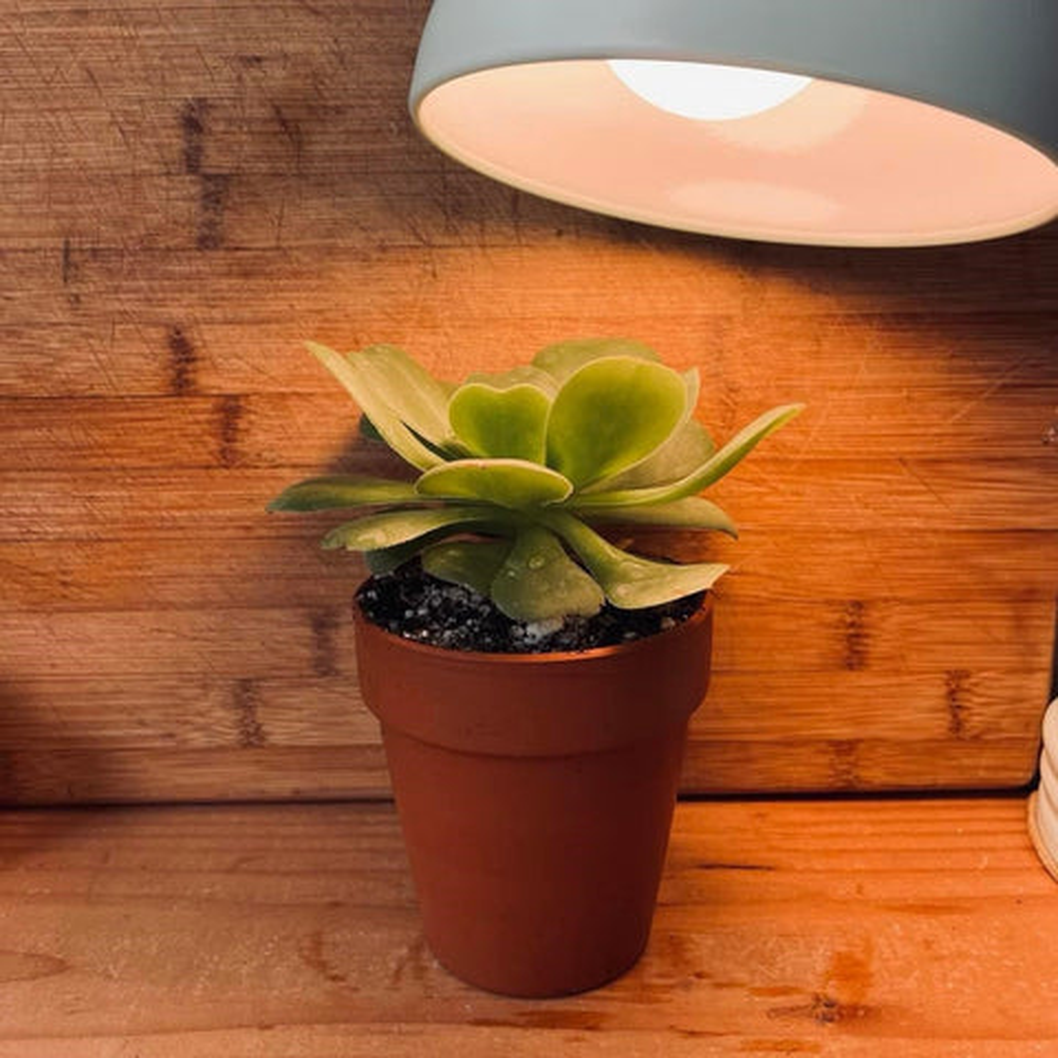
[request] How far off is the terracotta pot from whoever took this picture?
[reply] 0.497 metres.
[request] please estimate depth for the succulent rosette
[reply] 0.475 metres.
[request] What's the depth of the pot rim in this frame?
[reply] 0.483 metres.
[request] The potted succulent plant: less than 0.2 metres from camera? (yes/no)
[reply] No.
